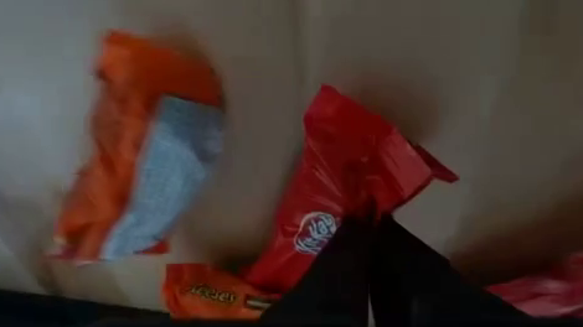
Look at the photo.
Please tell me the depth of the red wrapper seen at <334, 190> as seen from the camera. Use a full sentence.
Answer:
The distance from the camera to the red wrapper seen at <334, 190> is 9.9 cm.
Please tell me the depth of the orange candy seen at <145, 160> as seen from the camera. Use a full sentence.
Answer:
The distance from the camera to the orange candy seen at <145, 160> is 10.3 cm.
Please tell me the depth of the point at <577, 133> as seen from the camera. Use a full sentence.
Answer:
The distance from the camera to the point at <577, 133> is 9.0 cm.
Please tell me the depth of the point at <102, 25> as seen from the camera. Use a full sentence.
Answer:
The distance from the camera to the point at <102, 25> is 10.0 cm.
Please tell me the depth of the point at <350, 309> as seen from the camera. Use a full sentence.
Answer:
The distance from the camera to the point at <350, 309> is 5.9 cm.
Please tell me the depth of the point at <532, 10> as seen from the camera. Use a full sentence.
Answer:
The distance from the camera to the point at <532, 10> is 7.6 cm.
